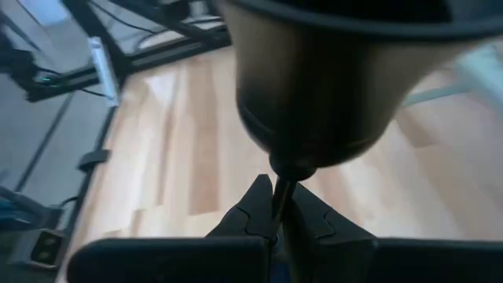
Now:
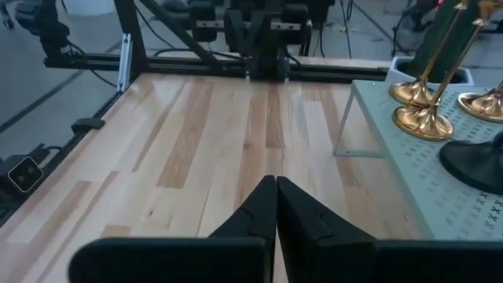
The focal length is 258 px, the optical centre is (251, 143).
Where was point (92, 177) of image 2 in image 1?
[117, 224]
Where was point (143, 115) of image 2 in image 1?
[146, 128]
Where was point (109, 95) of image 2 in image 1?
[103, 116]
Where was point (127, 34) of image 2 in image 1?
[94, 38]
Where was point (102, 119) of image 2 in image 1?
[104, 148]
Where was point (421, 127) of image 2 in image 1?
out of view
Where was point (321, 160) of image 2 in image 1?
hidden
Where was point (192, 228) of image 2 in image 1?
hidden
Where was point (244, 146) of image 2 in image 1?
hidden
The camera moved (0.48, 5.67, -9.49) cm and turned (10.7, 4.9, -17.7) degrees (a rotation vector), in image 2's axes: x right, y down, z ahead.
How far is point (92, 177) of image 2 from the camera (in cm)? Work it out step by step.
Same point in image 1: (117, 224)
Lens distortion: small
Without the rotation = (117, 224) rotated by (-10.7, -4.9, 17.7) degrees = (49, 231)
Disparity in y = 231 - 177 = 54 px
Pixels from centre = 231 - 143 = 88 px
Depth = (focal length * move down - pixels from centre * move ahead) / disparity = (258 * 5.67 - 88 * (-9.49)) / 54 = (1462.86 - (-835.12)) / 54 = 2297.98 / 54 = 42.6 cm
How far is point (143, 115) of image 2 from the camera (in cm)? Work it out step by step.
Same point in image 1: (146, 128)
Lens distortion: small
Without the rotation = (146, 128) rotated by (-10.7, -4.9, 17.7) degrees = (123, 140)
Disparity in y = 140 - 115 = 25 px
Pixels from centre = 140 - 143 = -3 px
Depth = (focal length * move down - pixels from centre * move ahead) / disparity = (258 * 5.67 - (-3) * (-9.49)) / 25 = (1462.86 - 28.47) / 25 = 1434.39 / 25 = 57.4 cm
